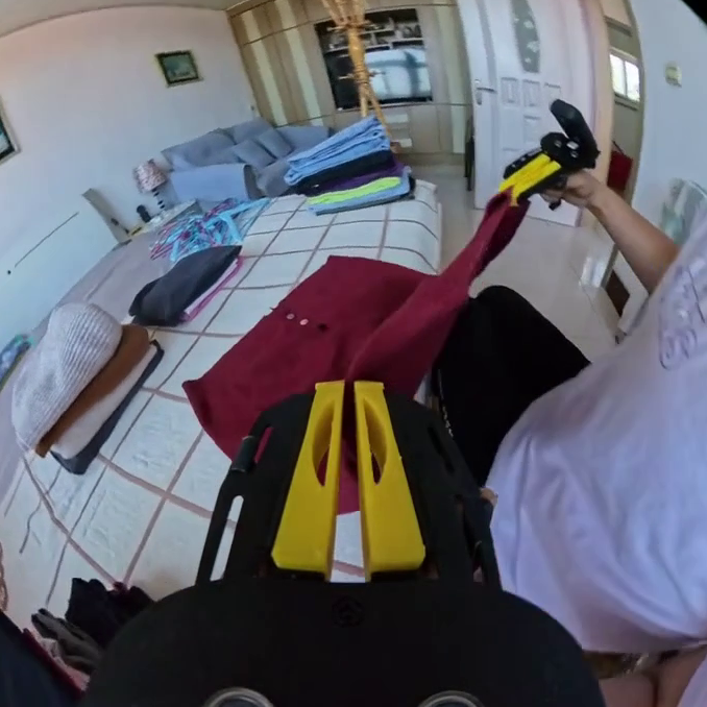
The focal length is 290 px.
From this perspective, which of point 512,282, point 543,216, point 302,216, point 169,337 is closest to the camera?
point 169,337

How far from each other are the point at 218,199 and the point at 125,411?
7.838 feet

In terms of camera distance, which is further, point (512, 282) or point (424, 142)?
point (424, 142)

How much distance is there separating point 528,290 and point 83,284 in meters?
3.073

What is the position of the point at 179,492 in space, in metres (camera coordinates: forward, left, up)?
(0.432, 0.315, -0.246)

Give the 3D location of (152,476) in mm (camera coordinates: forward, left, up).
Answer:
(461, 399, -235)

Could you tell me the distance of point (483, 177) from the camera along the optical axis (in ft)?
7.700

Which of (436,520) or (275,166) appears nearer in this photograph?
(436,520)

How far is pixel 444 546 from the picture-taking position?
59 millimetres

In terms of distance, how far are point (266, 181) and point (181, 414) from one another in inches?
105.75

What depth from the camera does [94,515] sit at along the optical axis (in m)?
0.403

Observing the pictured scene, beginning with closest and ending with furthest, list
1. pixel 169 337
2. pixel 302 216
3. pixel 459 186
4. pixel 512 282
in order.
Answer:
pixel 169 337, pixel 302 216, pixel 512 282, pixel 459 186

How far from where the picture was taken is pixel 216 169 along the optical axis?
215.0 centimetres

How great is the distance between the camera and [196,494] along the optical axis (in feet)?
1.397

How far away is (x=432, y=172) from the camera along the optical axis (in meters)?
3.567

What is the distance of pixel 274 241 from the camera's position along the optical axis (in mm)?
1077

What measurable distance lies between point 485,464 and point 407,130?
182.90 inches

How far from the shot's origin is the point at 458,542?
0.060 m

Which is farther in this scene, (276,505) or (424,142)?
(424,142)

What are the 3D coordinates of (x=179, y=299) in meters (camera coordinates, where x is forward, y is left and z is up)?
(0.764, 0.505, 0.169)

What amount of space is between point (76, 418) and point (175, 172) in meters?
2.860

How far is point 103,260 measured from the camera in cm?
177.5

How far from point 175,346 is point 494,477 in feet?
2.702
